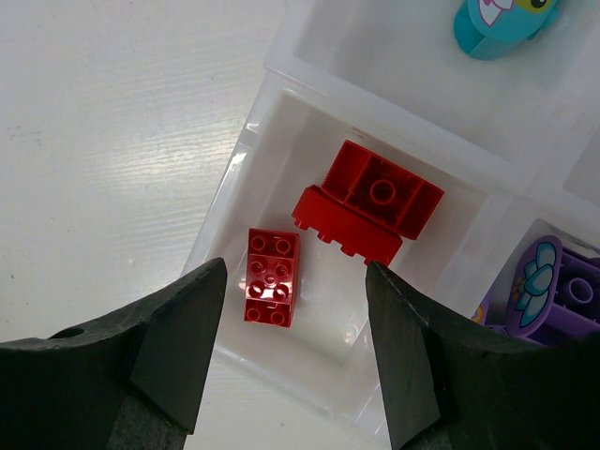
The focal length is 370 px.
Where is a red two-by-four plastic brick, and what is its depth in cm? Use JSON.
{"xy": [274, 250], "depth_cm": 23.3}
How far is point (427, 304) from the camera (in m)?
0.10
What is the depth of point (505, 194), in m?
0.15
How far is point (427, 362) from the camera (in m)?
0.07
